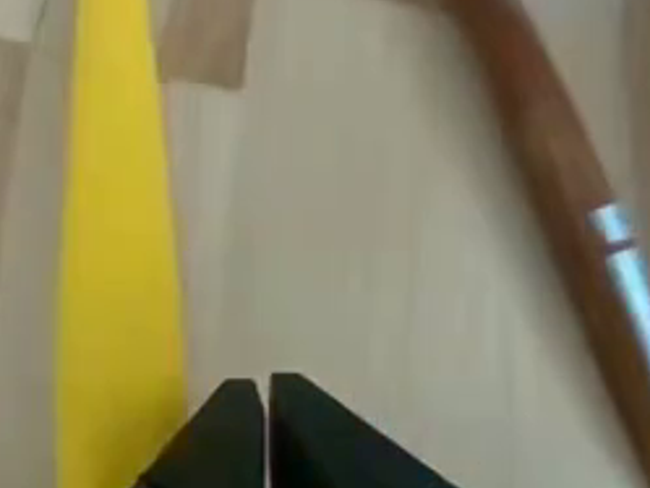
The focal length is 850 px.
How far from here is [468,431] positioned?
136mm

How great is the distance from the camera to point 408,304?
139mm

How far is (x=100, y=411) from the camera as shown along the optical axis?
113 mm

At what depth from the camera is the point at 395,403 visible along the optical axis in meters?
0.133

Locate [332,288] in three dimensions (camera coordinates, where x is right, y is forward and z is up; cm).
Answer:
(0.1, 13.5, -0.7)

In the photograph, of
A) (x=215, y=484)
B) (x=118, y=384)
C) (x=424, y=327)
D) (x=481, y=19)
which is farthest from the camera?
(x=481, y=19)

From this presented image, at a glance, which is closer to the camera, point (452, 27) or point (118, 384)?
point (118, 384)

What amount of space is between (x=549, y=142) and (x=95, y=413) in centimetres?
9.0

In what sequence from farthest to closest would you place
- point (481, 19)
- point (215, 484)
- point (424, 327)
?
1. point (481, 19)
2. point (424, 327)
3. point (215, 484)

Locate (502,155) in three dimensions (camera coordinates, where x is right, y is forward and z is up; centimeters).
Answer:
(3.0, 15.6, 1.5)

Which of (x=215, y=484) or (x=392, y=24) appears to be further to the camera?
(x=392, y=24)

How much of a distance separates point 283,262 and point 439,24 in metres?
0.058

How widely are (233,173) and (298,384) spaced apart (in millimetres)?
45

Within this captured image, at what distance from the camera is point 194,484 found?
0.073m

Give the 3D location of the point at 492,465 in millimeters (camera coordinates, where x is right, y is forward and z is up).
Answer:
(25, 135, -35)

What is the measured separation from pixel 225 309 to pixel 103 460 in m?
0.030

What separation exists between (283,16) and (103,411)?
76 mm

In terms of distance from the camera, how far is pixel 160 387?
0.383 ft

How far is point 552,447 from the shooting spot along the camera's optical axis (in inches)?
5.53

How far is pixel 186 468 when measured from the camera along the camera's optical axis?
0.249 ft

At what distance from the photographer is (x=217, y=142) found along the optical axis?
0.136 meters

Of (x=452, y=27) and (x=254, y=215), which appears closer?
(x=254, y=215)
